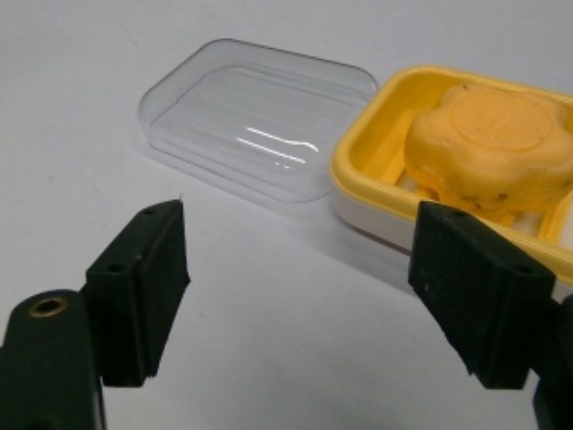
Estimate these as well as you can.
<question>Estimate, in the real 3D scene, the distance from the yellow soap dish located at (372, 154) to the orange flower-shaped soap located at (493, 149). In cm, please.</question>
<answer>5.6 cm</answer>
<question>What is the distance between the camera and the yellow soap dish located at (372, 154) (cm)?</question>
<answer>19.5 cm</answer>
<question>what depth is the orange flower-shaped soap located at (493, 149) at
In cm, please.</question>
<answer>15.2 cm</answer>
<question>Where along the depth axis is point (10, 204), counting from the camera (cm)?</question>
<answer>22.6 cm</answer>
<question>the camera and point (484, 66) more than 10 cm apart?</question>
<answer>yes</answer>
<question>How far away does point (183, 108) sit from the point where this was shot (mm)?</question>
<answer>264 mm</answer>
